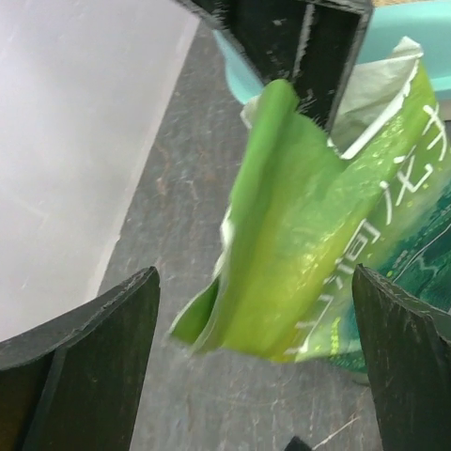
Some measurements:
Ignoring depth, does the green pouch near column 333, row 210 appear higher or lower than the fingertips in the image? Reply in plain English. In the image, the green pouch near column 333, row 210 appears higher than the fingertips.
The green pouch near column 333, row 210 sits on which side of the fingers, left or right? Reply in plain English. With respect to the fingers, the green pouch near column 333, row 210 is located on the right.
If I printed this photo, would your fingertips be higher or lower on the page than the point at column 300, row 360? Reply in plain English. The fingertips are higher in the photo.
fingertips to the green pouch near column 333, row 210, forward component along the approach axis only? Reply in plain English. Projected onto the approach axis, the distance from the fingertips to the green pouch near column 333, row 210 comes to 6.5 centimeters.
